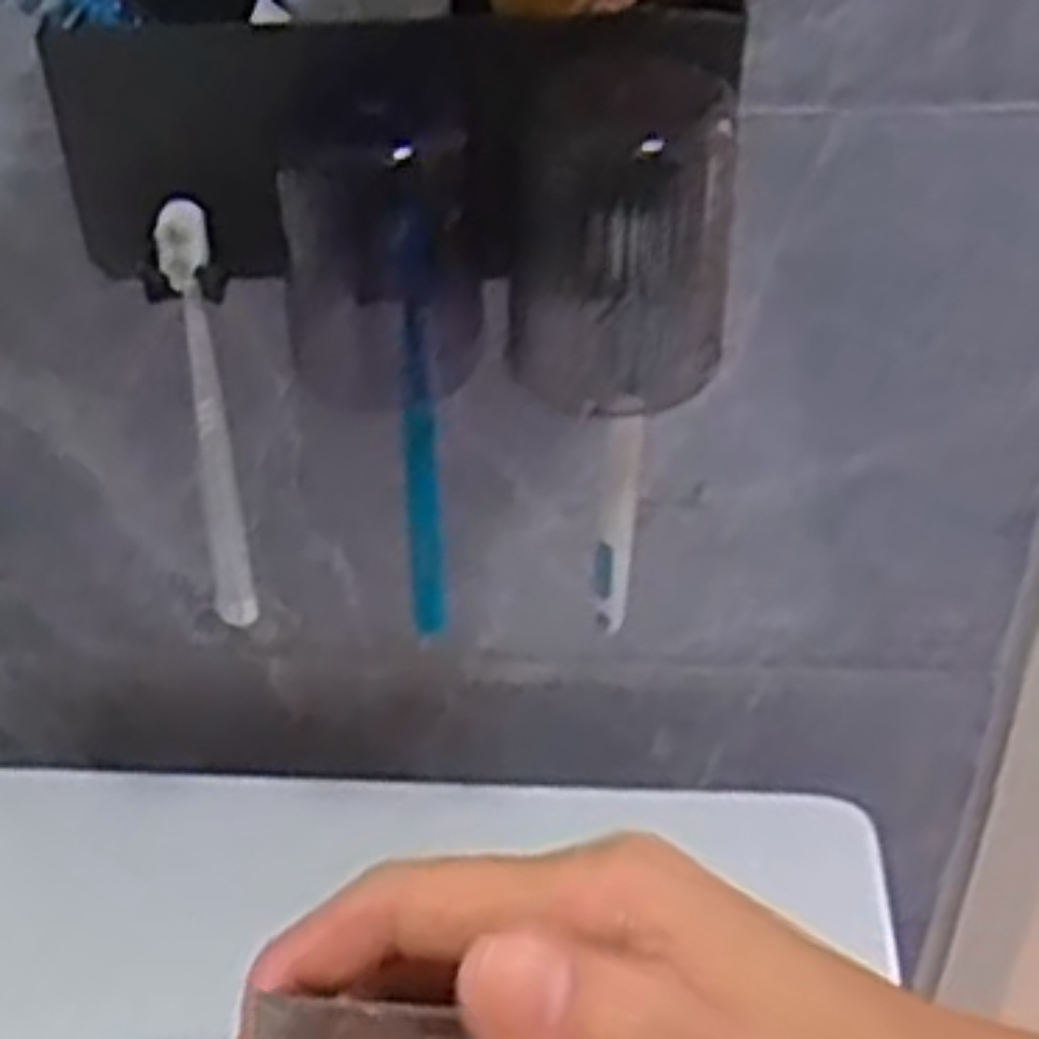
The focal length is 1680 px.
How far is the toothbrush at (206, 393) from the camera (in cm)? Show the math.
Opposite edges: (175, 199), (236, 628)
True size parallel to the image plane ≈ 15.9 cm
Size in pixels = sqrt((236 - 175)^2 + (628 - 199)^2) = 433 px
Distance from the camera = focal length * true size / size in pixels = 1680 * 15.9 / 433 = 61.7 cm
